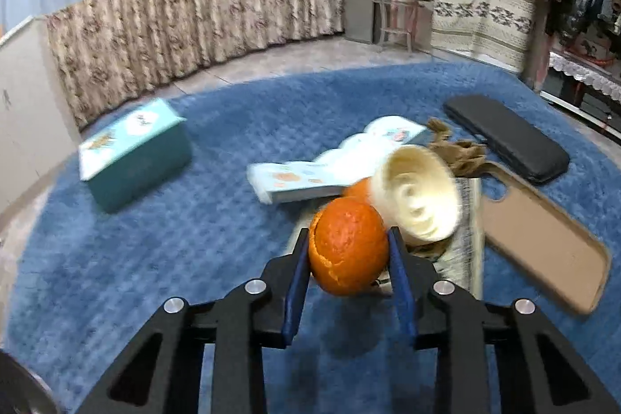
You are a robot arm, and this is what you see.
Prompt: Is the orange peel a place that the cream cup reaches by moving closer to the camera or farther from the camera?
Response: closer

Prompt: Is the orange peel narrow enough to fit between fingers with a 2 centimetres opening? Answer yes or no.
Response: No.

